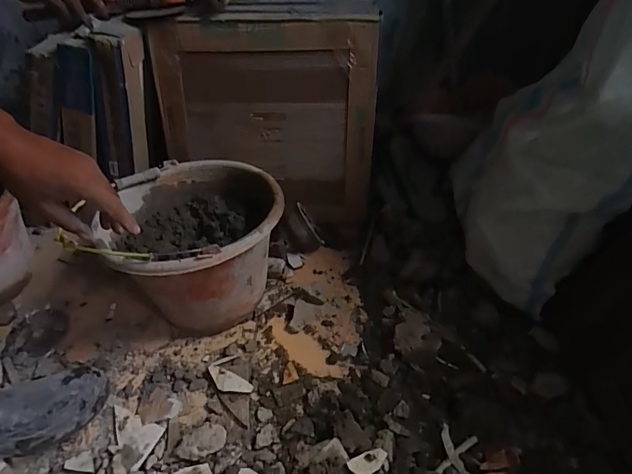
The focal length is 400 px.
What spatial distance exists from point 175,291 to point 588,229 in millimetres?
618

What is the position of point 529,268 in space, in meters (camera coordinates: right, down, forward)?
(0.346, 0.051, 0.653)

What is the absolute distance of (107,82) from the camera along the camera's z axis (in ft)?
2.33

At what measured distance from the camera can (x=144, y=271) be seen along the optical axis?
1.725ft

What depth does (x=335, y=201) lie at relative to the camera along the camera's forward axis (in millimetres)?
876

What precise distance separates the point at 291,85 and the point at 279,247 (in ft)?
1.03

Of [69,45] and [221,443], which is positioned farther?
[69,45]

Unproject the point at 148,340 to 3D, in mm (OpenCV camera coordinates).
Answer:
(-284, 176, 686)

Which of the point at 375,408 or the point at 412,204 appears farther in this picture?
the point at 412,204

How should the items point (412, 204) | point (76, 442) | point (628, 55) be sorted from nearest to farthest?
point (628, 55)
point (76, 442)
point (412, 204)

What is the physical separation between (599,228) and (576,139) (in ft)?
0.55

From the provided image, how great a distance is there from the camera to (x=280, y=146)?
0.82 metres

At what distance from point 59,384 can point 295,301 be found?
37.3 cm

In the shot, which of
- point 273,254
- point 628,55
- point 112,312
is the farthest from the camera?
point 273,254

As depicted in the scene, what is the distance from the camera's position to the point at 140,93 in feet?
2.81

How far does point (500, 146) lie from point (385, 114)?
42.4 cm

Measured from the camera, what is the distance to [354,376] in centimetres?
63.1

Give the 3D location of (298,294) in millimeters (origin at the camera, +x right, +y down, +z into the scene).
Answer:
(-32, 105, 745)

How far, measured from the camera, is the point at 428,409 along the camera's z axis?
577mm

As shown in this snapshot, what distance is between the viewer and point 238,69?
76.4 centimetres

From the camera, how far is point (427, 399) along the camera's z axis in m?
0.59

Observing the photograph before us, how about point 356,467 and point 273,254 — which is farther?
point 273,254

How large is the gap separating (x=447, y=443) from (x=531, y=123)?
17.91 inches
